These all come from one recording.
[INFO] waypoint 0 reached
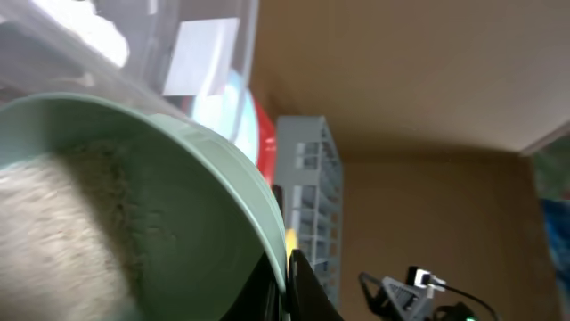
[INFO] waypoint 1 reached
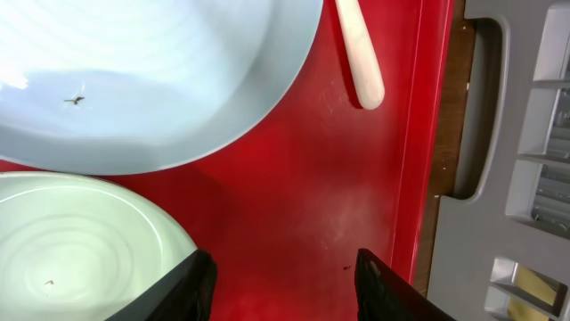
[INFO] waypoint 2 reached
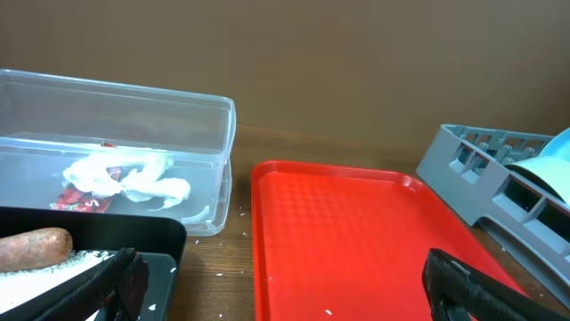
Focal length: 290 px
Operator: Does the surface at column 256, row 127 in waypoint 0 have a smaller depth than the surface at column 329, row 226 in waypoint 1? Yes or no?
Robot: no
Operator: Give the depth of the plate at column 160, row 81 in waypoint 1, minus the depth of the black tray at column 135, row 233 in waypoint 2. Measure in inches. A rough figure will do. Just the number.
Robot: -6
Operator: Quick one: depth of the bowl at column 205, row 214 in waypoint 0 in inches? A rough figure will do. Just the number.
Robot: 5
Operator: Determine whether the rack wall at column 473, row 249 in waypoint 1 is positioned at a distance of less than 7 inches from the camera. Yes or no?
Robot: no
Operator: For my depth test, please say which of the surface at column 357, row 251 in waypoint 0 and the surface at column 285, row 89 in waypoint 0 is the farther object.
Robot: surface at column 357, row 251 in waypoint 0
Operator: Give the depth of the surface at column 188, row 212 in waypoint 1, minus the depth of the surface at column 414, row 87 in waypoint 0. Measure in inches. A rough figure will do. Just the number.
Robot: -21
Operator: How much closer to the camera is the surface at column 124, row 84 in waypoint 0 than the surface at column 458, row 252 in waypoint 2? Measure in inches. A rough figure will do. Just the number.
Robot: 5
